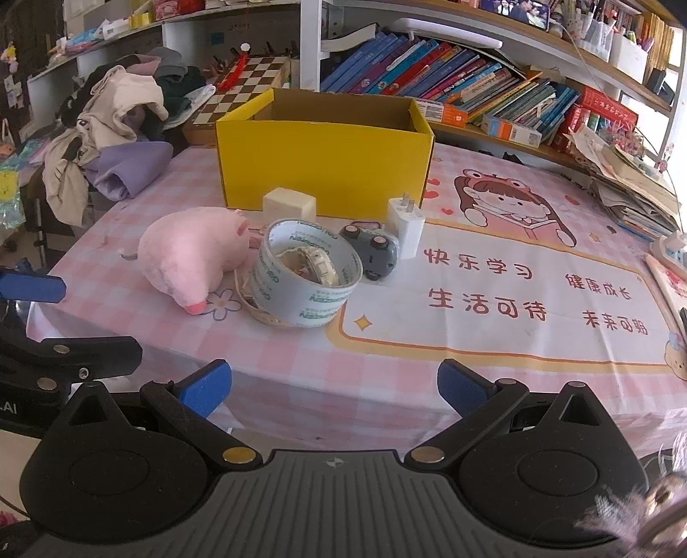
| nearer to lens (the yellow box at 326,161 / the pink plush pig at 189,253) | The pink plush pig. |
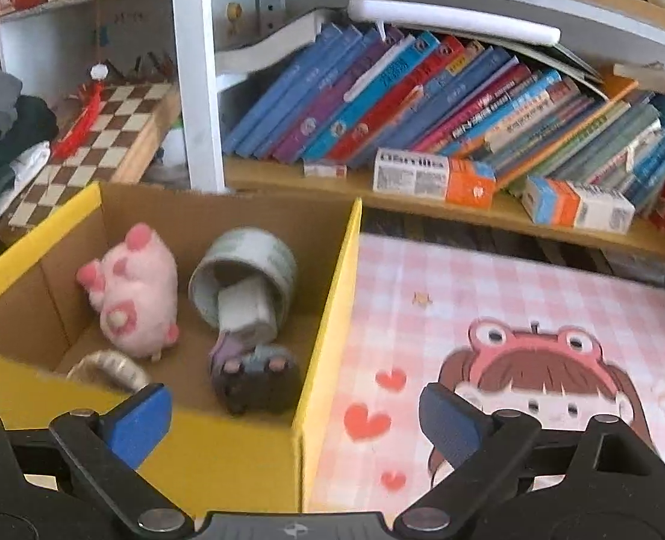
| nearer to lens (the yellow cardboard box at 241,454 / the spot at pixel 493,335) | The yellow cardboard box at 241,454. |
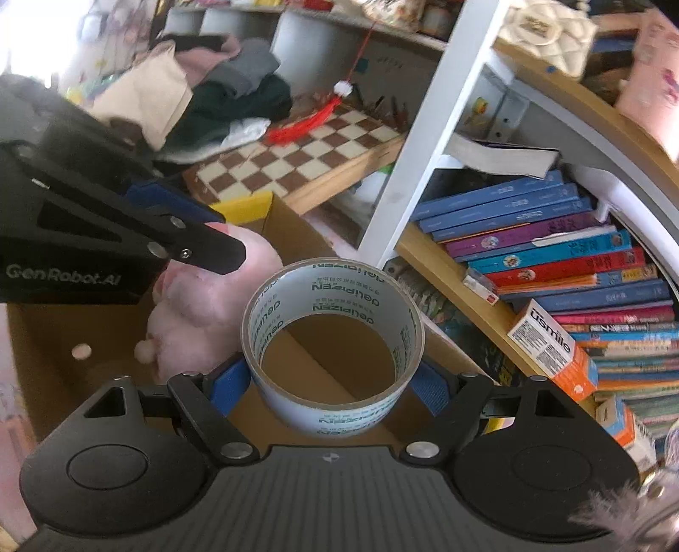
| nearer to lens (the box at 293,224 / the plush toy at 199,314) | The plush toy. |
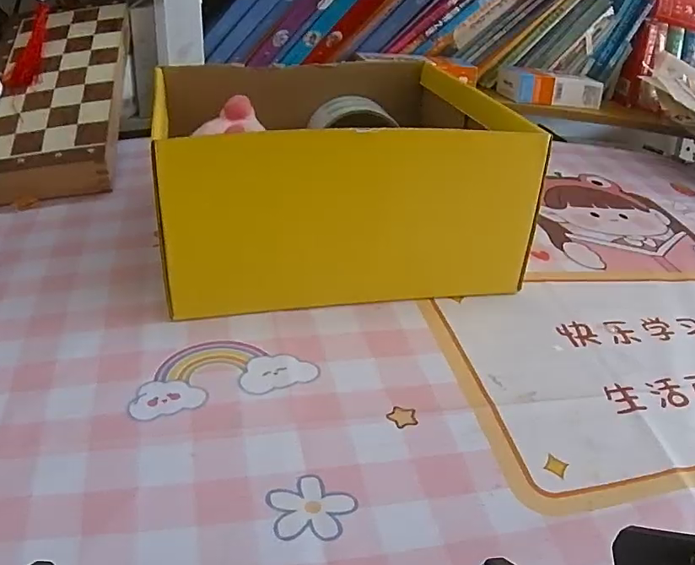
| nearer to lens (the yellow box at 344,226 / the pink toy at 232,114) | The yellow box. |
